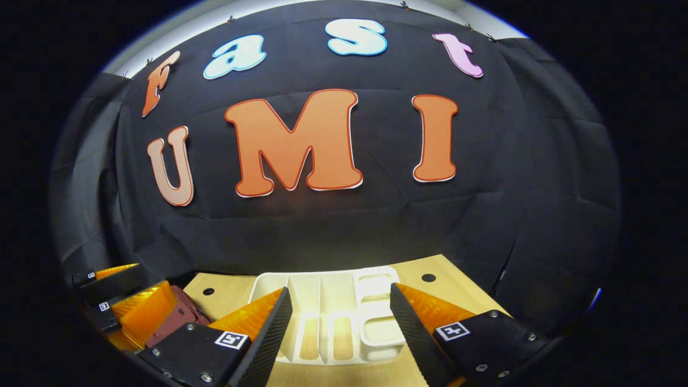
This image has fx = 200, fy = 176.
measured depth of pixel column 292, row 80 - 43.3 cm
measured depth of pixel column 405, row 304 - 10.4 cm
measured depth of pixel column 433, row 277 - 58.2 cm
